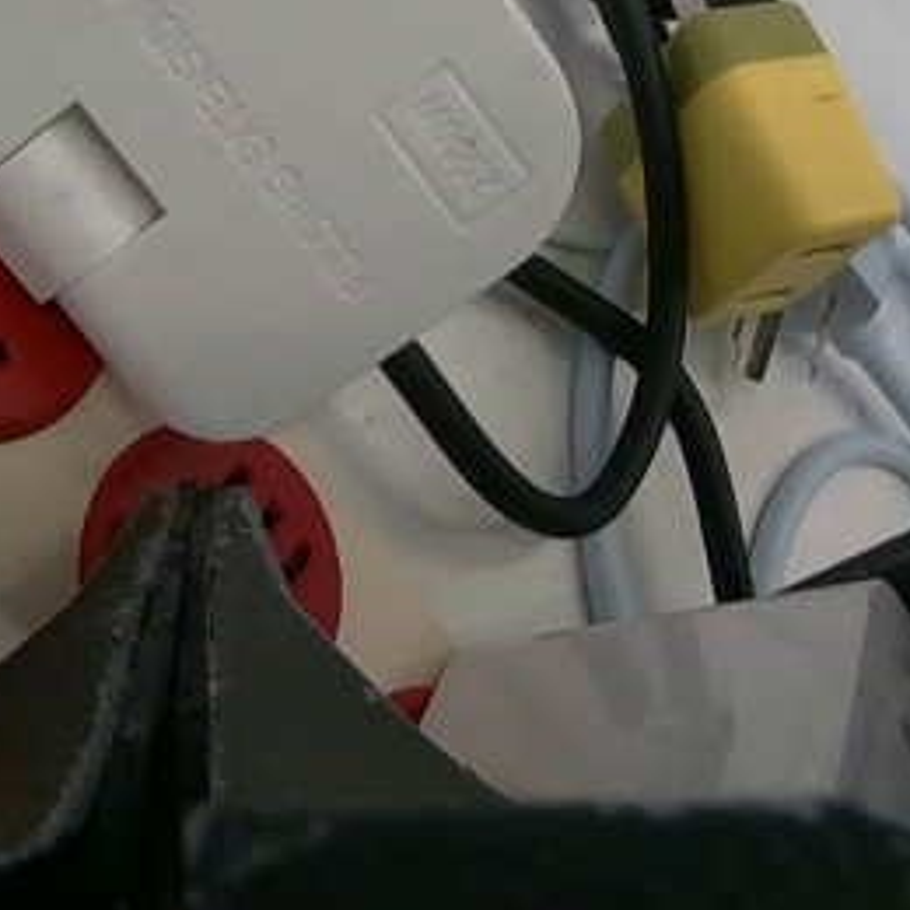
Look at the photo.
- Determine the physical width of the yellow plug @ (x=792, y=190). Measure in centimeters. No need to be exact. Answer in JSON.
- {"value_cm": 3}
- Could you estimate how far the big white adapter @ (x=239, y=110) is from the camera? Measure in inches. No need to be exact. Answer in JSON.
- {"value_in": 5}
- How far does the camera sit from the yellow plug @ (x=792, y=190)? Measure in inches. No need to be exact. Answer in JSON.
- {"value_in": 9}
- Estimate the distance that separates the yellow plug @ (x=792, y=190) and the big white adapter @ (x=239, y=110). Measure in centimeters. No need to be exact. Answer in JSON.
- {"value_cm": 13}
